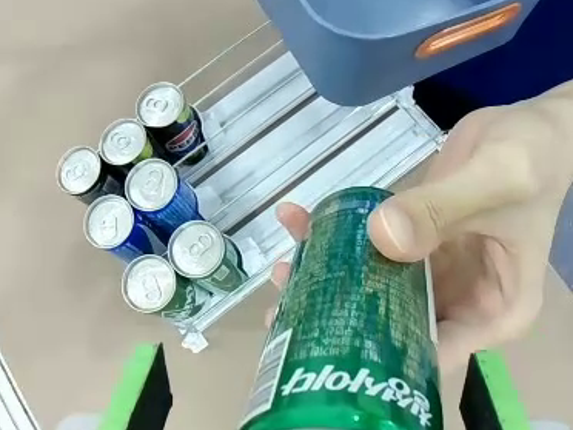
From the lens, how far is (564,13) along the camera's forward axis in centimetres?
47.5

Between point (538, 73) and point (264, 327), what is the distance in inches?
16.38

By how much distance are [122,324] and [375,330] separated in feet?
1.775

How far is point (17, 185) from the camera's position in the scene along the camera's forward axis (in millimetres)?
690

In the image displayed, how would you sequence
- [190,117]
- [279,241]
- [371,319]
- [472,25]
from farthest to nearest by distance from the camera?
[279,241]
[190,117]
[472,25]
[371,319]

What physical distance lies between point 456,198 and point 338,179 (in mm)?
435

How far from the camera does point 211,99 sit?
0.685m

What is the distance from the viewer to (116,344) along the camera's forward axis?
61.6 centimetres

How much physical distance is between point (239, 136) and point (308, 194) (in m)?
0.113

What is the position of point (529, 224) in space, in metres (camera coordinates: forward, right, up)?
(0.227, 0.106, -0.004)

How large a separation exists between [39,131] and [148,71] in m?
0.173

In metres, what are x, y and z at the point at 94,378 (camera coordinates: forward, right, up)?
(0.608, -0.225, -0.191)

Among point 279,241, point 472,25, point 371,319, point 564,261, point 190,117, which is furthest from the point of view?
point 564,261

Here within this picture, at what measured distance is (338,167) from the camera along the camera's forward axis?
63.6 cm

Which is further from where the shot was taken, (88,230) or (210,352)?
(210,352)

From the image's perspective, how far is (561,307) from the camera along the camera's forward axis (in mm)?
567

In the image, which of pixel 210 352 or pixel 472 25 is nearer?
pixel 472 25

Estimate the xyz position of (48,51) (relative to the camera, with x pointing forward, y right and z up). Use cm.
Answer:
(74.3, -35.1, 23.7)

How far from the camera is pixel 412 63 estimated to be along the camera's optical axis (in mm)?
345

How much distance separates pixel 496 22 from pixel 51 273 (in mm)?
570

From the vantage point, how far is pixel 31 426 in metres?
0.731

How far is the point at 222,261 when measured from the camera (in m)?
0.488

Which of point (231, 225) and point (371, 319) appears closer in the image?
point (371, 319)
